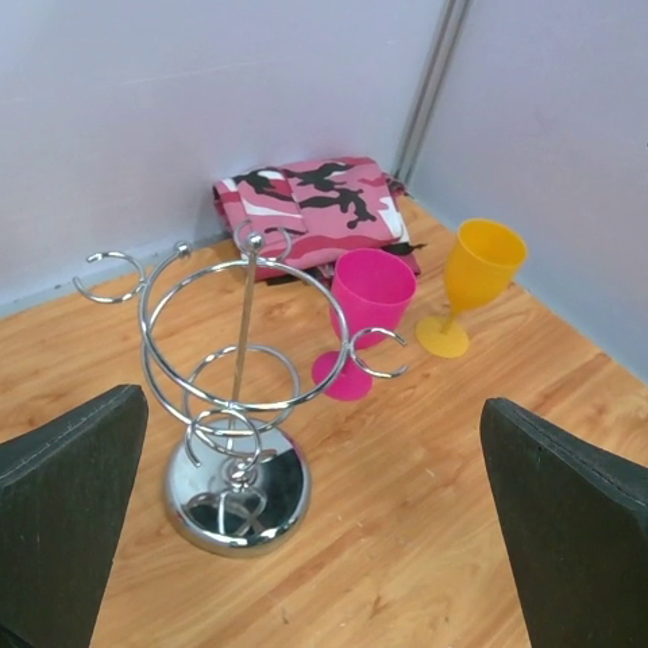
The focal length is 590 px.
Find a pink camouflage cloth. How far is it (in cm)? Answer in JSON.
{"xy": [324, 201], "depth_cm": 80.9}
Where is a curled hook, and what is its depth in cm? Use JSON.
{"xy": [367, 331], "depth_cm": 56.3}
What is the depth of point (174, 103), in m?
0.681
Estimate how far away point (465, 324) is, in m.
0.808
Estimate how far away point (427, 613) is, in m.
0.532
